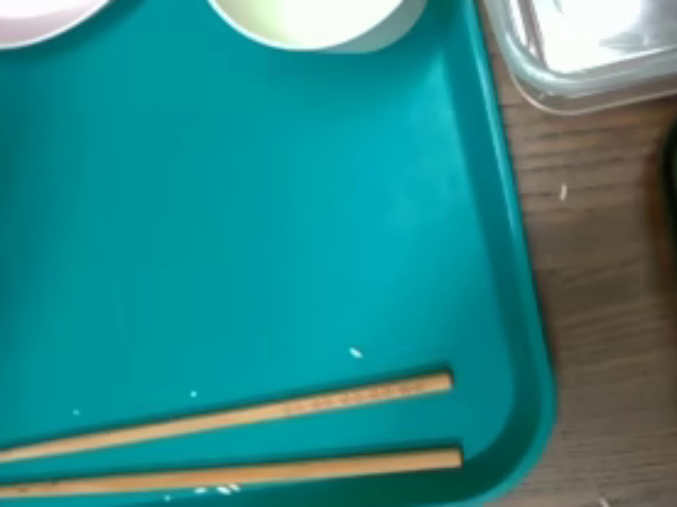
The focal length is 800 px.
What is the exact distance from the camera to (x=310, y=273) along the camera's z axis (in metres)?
0.335

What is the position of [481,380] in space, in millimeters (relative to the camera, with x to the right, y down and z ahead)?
(57, 51, 322)

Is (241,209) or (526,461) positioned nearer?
(526,461)

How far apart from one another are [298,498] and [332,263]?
0.101 metres

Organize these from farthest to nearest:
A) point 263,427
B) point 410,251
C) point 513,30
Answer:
point 263,427 > point 410,251 > point 513,30

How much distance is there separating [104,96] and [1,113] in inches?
2.14

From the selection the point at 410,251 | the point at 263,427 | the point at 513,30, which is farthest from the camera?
the point at 263,427

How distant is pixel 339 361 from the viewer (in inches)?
13.21

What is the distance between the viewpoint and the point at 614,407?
313 mm

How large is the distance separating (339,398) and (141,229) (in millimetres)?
115

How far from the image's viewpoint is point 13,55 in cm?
35.9

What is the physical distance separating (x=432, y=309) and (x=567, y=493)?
0.091m

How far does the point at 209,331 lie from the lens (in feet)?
1.146

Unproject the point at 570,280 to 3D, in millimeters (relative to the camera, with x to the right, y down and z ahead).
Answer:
(90, 10, 311)

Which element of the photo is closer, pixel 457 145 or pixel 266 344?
pixel 457 145

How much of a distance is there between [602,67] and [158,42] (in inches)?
7.19

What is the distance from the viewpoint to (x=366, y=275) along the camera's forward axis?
1.079ft

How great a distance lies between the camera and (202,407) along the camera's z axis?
354 mm

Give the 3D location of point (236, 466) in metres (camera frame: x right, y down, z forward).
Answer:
(-0.045, 0.094, 0.353)

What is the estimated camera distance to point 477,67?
29.7 centimetres

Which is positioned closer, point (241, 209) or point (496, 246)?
point (496, 246)

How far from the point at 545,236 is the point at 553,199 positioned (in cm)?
1.5

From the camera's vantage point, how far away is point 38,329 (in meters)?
0.371
